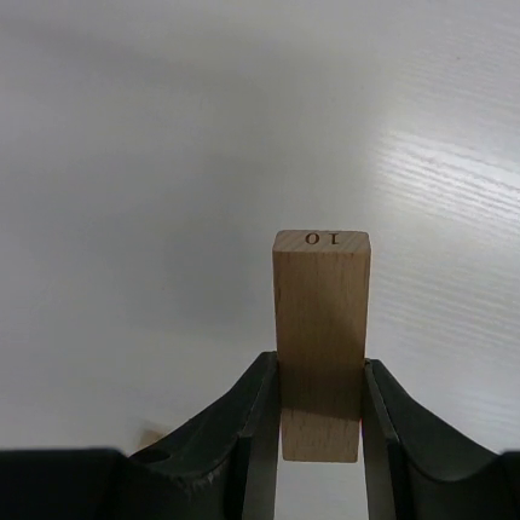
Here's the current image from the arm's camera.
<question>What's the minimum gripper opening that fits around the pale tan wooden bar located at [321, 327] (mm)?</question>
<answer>For the pale tan wooden bar located at [321, 327], the width is 23 mm.</answer>
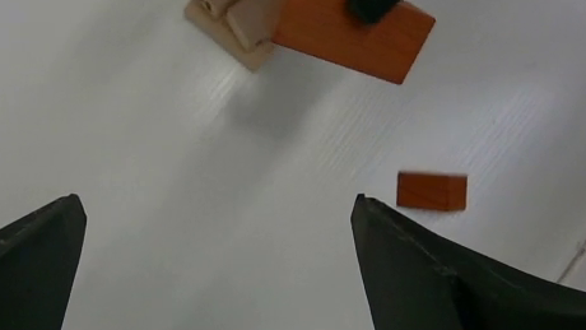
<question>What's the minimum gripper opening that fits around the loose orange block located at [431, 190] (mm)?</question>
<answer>For the loose orange block located at [431, 190], the width is 30 mm.</answer>
